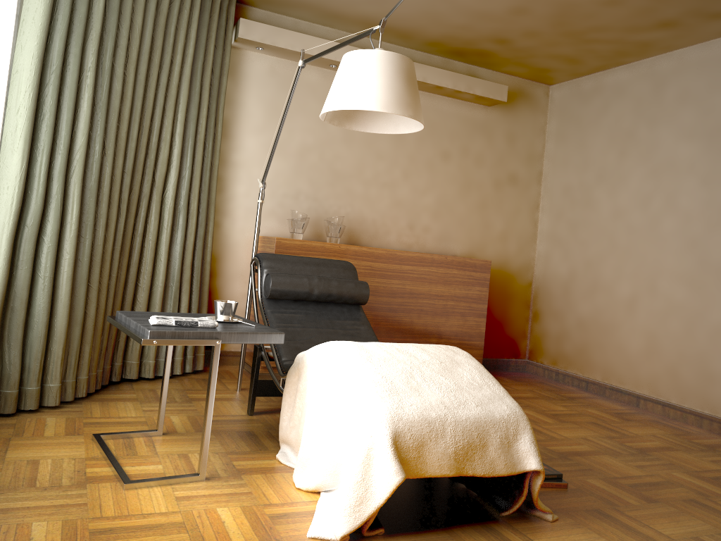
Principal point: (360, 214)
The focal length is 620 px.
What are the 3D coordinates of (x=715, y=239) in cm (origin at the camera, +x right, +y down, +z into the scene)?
(222, 16, 389)

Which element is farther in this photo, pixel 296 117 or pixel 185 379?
pixel 296 117

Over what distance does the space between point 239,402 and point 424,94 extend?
2777mm

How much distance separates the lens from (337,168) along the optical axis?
15.1 feet

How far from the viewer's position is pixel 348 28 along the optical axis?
4550 mm

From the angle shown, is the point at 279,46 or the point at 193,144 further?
the point at 279,46

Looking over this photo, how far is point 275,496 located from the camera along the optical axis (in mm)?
2119

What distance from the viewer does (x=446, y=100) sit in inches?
197

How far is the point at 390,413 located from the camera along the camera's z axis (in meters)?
1.94

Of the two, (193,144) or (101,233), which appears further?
(193,144)

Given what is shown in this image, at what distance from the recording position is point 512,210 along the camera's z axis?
526cm

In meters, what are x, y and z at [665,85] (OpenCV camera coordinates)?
(2.14, -0.90, 4.37)

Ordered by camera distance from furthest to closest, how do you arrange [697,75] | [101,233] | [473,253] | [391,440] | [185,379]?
[473,253]
[697,75]
[185,379]
[101,233]
[391,440]

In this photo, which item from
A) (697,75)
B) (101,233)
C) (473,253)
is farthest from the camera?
(473,253)

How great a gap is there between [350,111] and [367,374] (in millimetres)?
1248

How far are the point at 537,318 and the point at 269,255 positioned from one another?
110 inches

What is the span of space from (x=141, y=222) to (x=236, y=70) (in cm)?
138

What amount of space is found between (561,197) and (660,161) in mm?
957

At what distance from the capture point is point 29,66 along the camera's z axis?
8.65ft

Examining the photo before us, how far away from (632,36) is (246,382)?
337 centimetres

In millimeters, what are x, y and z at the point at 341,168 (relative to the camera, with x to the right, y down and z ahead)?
(-138, -344, 4602)

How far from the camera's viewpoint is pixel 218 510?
6.45ft

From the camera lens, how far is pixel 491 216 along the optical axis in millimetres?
5167
